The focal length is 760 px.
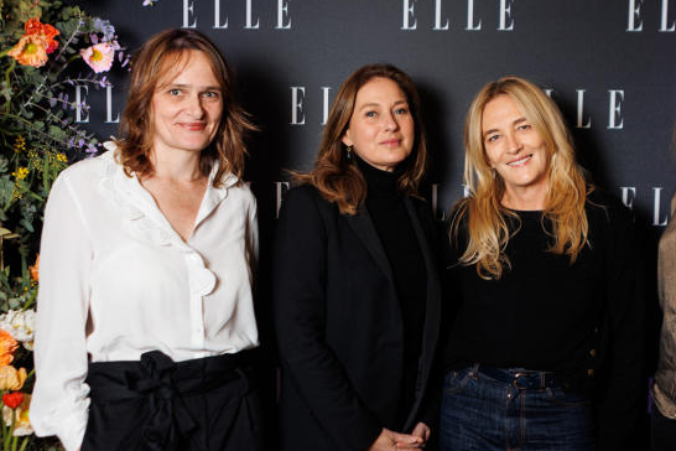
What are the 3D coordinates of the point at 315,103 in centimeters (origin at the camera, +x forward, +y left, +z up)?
(230, 6, 36)

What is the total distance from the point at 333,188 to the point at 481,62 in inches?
27.3

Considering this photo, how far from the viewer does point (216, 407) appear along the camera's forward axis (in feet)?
5.46

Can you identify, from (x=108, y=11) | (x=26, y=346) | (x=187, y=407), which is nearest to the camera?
(x=187, y=407)

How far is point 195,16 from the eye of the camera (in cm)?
234

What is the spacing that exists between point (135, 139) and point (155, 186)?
12cm

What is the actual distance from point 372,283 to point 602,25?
3.51ft

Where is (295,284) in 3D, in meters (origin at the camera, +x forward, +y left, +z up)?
(1.78, 0.10, -0.14)

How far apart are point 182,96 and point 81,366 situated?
627mm

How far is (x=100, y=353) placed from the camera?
1.68 m

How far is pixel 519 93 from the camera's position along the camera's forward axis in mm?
1838

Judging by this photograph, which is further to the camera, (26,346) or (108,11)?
(108,11)

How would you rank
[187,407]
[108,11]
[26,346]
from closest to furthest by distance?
[187,407] → [26,346] → [108,11]

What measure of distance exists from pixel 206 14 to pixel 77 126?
50 cm

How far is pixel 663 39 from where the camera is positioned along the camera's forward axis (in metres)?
2.15

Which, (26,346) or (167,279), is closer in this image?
(167,279)

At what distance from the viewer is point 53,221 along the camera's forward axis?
1702mm

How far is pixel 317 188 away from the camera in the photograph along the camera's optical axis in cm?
185

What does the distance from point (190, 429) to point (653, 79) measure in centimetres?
160

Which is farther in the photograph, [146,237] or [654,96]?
[654,96]

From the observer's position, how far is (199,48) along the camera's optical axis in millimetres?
1802

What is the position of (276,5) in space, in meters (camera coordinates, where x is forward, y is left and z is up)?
(2.31, 0.17, 0.64)

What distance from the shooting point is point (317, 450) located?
178cm
